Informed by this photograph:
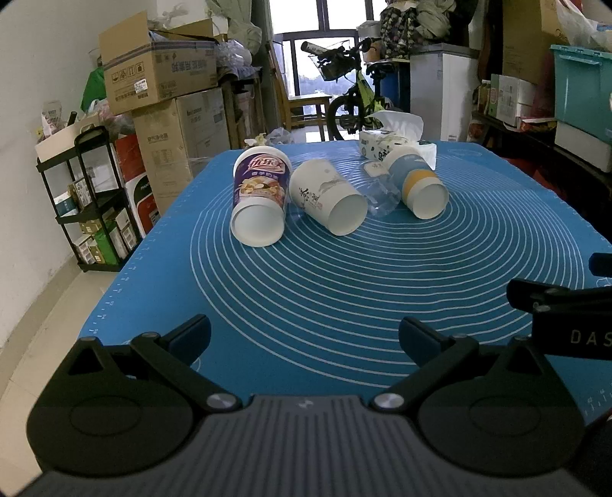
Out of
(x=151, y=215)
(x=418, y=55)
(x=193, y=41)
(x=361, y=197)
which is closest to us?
(x=361, y=197)

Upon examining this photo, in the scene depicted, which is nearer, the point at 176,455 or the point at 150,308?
the point at 176,455

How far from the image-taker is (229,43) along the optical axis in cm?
105.6

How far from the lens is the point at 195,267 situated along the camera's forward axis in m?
0.272

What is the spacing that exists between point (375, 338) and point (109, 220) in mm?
1098

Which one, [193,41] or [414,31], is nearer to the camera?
[193,41]

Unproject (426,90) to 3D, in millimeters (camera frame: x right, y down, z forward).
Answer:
(729, -986, 1454)

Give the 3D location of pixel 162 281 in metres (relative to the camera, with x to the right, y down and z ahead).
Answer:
(-0.145, 0.031, 0.257)

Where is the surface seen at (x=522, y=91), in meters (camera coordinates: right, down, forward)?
(0.809, -0.598, 0.722)

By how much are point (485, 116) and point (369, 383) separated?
1.338 meters

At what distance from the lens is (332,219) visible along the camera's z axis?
0.914ft

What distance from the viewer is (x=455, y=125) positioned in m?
1.324

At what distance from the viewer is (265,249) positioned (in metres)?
0.290

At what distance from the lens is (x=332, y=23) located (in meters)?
2.297

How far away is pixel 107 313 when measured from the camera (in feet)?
0.721

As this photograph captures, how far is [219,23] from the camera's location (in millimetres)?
1457

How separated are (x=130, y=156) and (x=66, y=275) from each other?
60.9 cm

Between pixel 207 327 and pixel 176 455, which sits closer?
pixel 176 455

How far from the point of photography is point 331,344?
0.189m

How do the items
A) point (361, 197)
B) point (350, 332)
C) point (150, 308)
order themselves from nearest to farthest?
point (350, 332) → point (150, 308) → point (361, 197)

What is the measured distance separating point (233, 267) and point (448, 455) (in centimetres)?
25.2

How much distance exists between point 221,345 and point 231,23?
206.7 cm

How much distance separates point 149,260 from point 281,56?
8.721 feet
